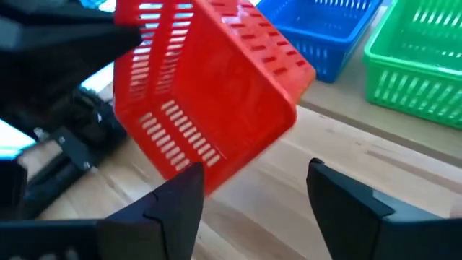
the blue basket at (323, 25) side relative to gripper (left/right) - Right.
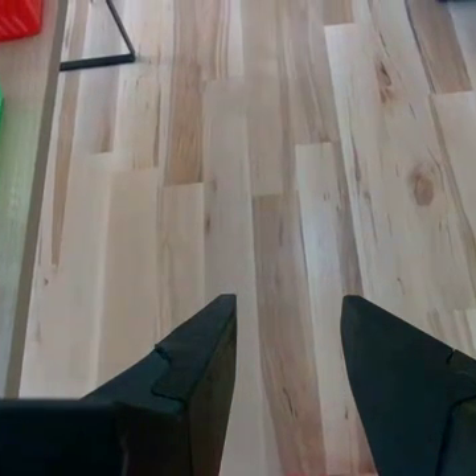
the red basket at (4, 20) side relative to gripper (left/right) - Left.
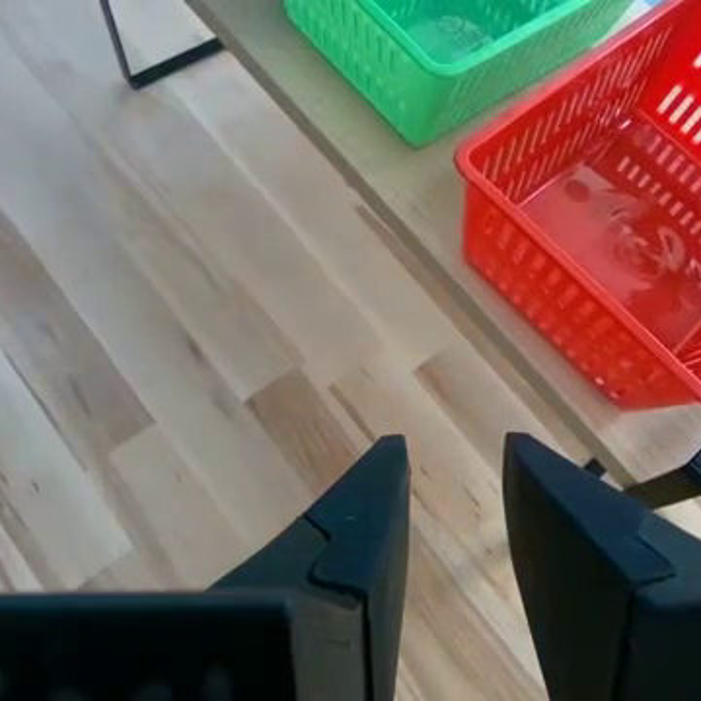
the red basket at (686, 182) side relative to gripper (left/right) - Right.
